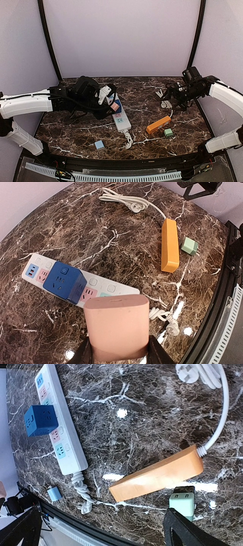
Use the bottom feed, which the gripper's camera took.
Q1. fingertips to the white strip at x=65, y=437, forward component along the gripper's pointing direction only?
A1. approx. 0.239 meters

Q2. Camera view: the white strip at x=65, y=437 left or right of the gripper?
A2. left

